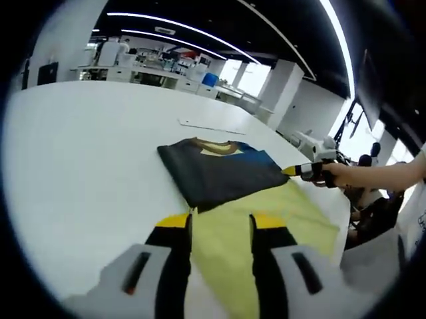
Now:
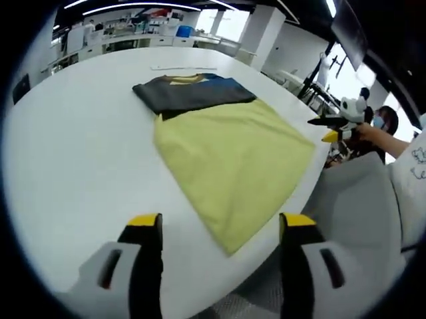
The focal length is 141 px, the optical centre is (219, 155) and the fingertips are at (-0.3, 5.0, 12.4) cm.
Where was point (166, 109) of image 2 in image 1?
[203, 201]
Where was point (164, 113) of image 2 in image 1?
[200, 206]
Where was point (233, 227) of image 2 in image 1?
out of view
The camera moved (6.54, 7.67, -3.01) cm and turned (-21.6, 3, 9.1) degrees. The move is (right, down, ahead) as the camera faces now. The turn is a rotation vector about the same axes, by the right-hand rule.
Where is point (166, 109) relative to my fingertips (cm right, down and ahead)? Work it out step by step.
In image 1: (203, 201)
Lens distortion: too large to triangulate
Depth by eye ≈ 23.8 cm
Right of the camera ≈ -9.7 cm
Down from the camera ≈ -8.5 cm
Offset = (right, down, depth) - fingertips = (-9.7, -8.5, 23.8) - (-0.3, 5.0, 12.4) = (-9.4, -13.5, 11.4) cm
Between the fingers? no
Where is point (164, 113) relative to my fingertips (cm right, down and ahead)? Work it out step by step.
In image 1: (200, 206)
Lens distortion: too large to triangulate
Depth by eye ≈ 24.3 cm
Right of the camera ≈ -10.4 cm
Down from the camera ≈ -7.9 cm
Offset = (right, down, depth) - fingertips = (-10.4, -7.9, 24.3) - (-0.3, 5.0, 12.4) = (-10.1, -12.9, 11.9) cm
Between the fingers? no
